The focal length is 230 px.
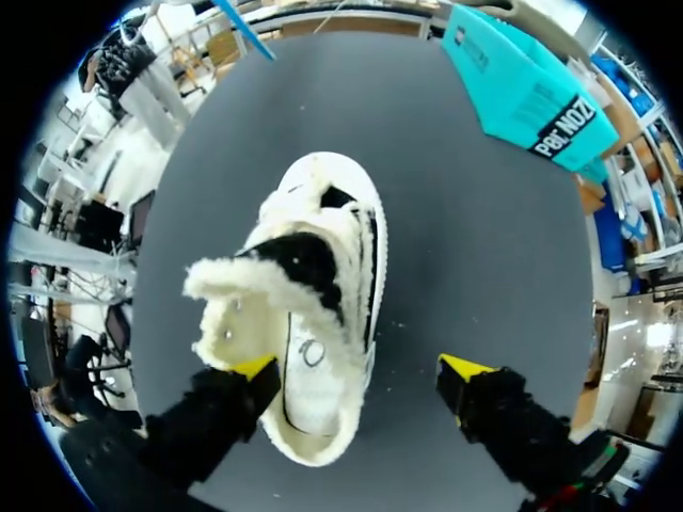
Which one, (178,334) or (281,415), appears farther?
(178,334)

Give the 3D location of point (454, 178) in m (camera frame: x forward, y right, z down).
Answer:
(0.218, 0.110, -0.105)

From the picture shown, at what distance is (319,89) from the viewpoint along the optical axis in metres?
0.243

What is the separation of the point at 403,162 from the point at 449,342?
7.57 inches

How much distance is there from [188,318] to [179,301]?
2.4 cm

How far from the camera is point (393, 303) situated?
0.645 ft

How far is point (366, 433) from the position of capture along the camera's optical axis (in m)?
0.177

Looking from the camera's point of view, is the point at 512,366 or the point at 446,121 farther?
the point at 446,121

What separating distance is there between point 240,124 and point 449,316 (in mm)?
357

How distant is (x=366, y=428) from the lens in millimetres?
178

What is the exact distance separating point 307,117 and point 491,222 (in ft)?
0.840

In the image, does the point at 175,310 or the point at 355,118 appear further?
the point at 355,118

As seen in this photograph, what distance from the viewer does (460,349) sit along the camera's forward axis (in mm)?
190

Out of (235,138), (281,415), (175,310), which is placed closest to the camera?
(281,415)

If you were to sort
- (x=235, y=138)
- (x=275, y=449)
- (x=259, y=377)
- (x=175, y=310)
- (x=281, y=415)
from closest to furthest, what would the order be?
1. (x=259, y=377)
2. (x=281, y=415)
3. (x=275, y=449)
4. (x=175, y=310)
5. (x=235, y=138)

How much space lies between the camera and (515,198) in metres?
0.217

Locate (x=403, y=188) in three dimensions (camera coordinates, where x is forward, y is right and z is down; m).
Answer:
(0.215, 0.049, -0.086)

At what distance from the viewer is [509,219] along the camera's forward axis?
0.212 metres

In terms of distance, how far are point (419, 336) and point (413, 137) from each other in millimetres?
224

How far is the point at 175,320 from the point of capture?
0.629ft

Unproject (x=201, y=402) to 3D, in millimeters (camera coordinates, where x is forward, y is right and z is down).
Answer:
(52, -51, 43)

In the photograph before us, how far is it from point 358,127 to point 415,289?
0.654ft

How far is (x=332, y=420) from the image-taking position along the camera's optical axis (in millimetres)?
163
